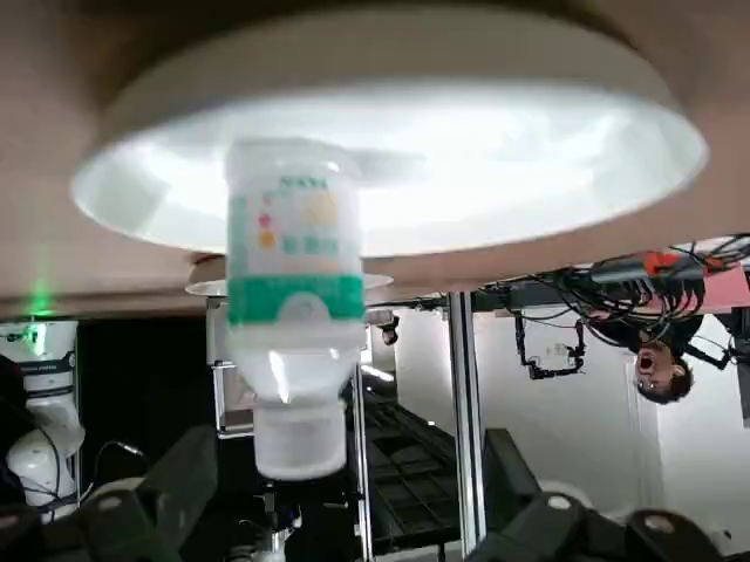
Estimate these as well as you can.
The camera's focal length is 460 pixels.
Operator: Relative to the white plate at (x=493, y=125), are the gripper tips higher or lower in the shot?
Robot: Lower.
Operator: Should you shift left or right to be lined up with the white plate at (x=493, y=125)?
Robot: Right.
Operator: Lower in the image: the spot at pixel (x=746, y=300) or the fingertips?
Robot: The fingertips.
